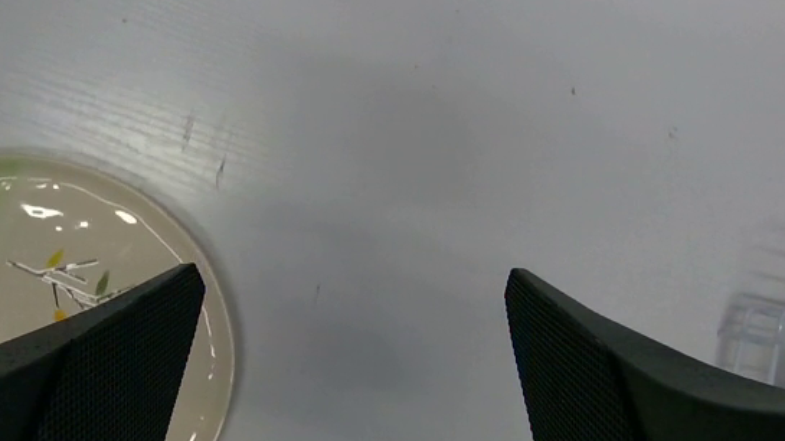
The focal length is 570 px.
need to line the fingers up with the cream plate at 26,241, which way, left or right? Left
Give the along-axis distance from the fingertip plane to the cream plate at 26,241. 3.4 in
